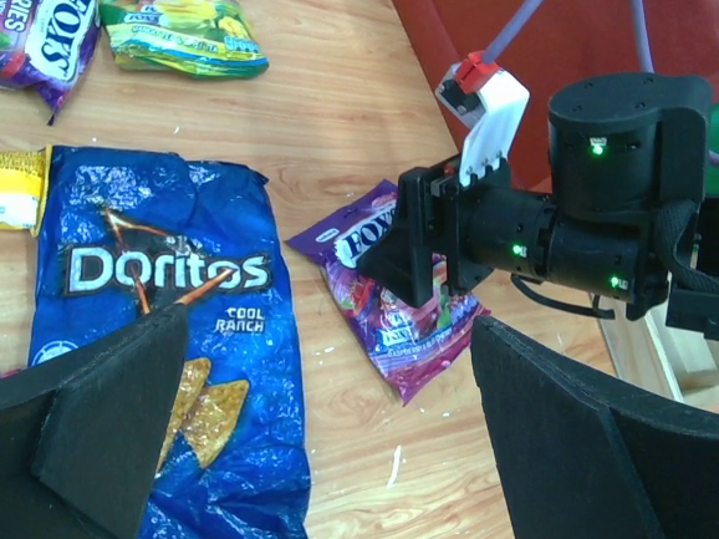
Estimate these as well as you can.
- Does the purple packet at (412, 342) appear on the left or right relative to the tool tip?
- From what I can see, right.
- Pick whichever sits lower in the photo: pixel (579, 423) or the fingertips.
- In the photo, pixel (579, 423) appears lower than the fingertips.
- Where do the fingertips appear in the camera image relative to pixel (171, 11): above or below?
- In the camera image, the fingertips are below pixel (171, 11).
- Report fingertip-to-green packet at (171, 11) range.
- The green packet at (171, 11) is 14.1 inches away.
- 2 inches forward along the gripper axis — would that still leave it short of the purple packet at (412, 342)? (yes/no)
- yes
